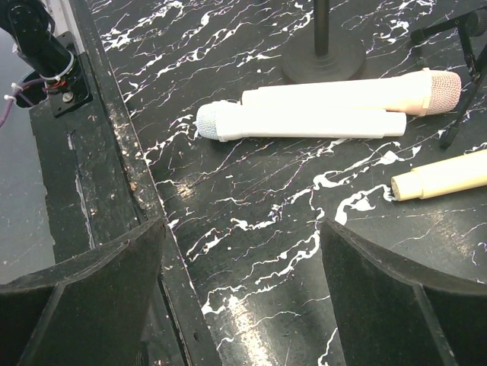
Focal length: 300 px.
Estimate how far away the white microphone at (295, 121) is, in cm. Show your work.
Real size ~ 23.1 cm
Opposite edges: (196, 121), (405, 121)
Size in the image = 405 - 196 = 209 px
Distance from the camera = focal length * real size / size in the image = 300 * 23.1 / 209 = 33.2 cm
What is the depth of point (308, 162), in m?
0.345
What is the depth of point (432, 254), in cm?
27.7
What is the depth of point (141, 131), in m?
0.425
